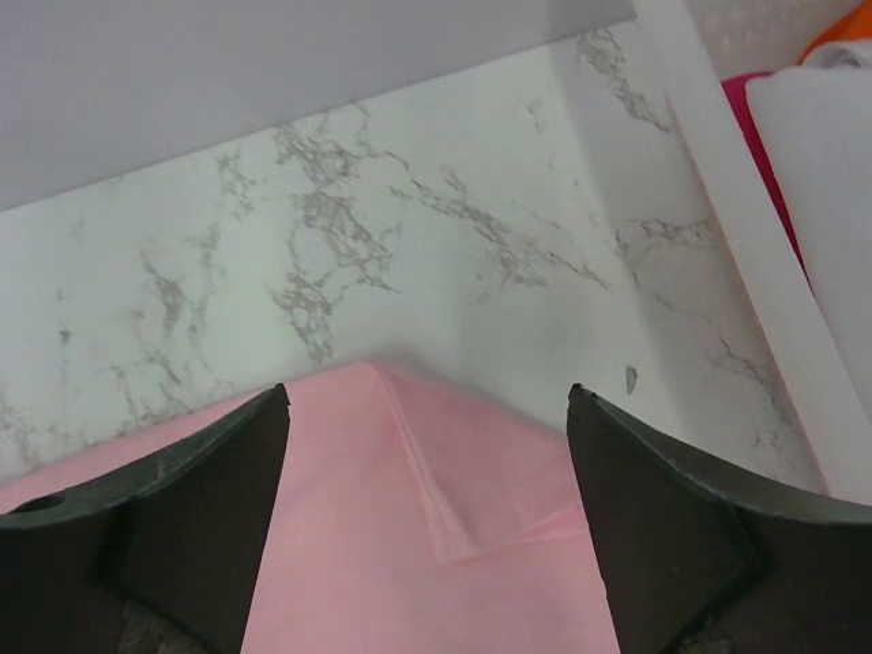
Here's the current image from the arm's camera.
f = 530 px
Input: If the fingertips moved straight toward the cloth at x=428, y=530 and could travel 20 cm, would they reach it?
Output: yes
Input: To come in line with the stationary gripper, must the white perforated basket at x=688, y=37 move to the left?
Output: yes
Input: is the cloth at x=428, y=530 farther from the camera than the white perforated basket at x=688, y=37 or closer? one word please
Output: farther
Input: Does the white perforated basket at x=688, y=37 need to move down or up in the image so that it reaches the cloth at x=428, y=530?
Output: down
